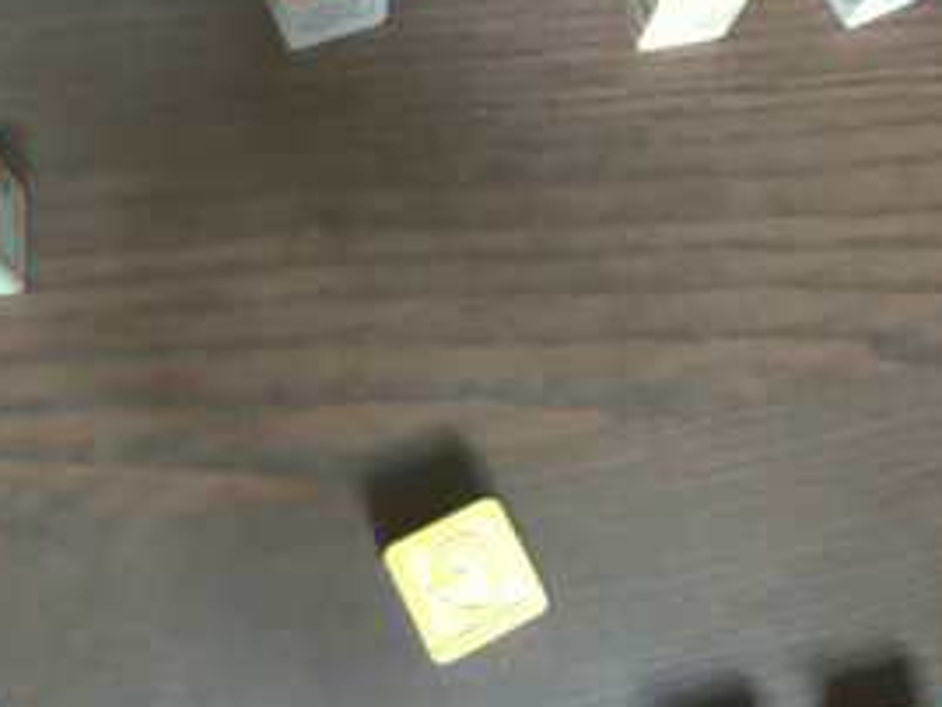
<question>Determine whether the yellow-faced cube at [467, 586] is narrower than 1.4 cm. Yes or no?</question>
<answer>No.</answer>
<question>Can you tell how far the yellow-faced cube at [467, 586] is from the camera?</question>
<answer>27 cm.</answer>
